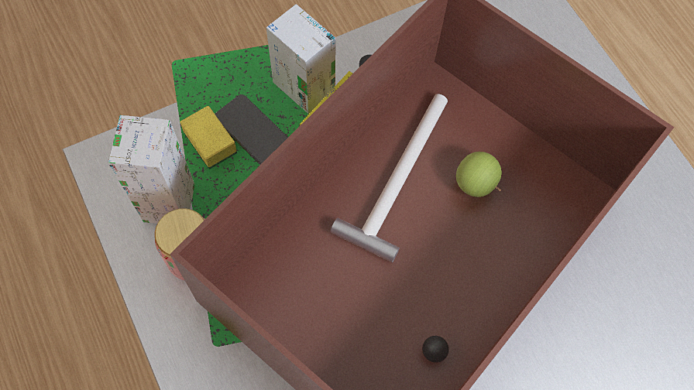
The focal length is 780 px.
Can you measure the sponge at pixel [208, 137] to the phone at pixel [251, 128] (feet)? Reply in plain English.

My estimate is 0.3 ft.

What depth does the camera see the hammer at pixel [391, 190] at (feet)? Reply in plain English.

Estimated at 4.1 ft.

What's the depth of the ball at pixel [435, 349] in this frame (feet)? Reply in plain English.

The ball at pixel [435, 349] sits about 3.8 ft away.

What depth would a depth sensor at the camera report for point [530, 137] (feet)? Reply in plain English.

Approximately 4.4 ft.

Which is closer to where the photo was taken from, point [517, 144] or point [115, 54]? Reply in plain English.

Point [517, 144], it seems.

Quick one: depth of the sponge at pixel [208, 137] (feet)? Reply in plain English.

4.2 ft.

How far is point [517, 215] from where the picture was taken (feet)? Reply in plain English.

About 4.2 ft.

